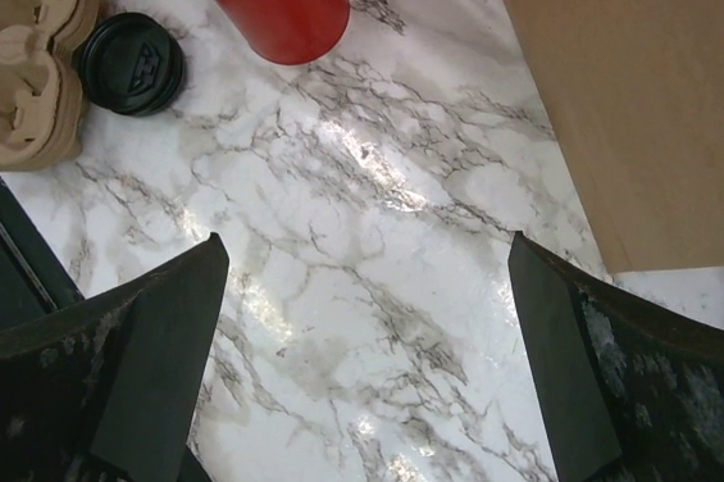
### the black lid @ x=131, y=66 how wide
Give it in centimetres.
The black lid @ x=131, y=66 is roughly 10.0 centimetres across.

